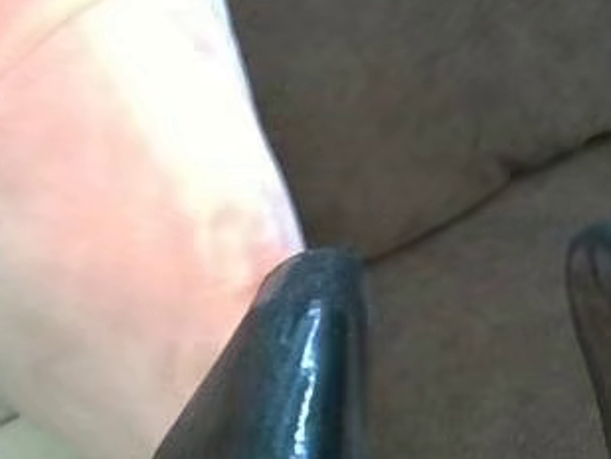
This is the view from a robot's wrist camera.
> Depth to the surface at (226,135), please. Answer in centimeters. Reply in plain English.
The distance from the camera to the surface at (226,135) is 19.2 cm.
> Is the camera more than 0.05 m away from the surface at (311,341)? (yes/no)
Yes
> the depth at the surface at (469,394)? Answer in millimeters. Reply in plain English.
The distance between the lens and the surface at (469,394) is 383 mm.
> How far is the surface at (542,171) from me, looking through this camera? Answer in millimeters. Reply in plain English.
The distance between the lens and the surface at (542,171) is 414 mm.
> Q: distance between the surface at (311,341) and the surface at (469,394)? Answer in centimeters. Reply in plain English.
The 3D distance between the surface at (311,341) and the surface at (469,394) comes to 33.1 cm.
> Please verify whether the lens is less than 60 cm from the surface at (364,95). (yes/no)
Yes
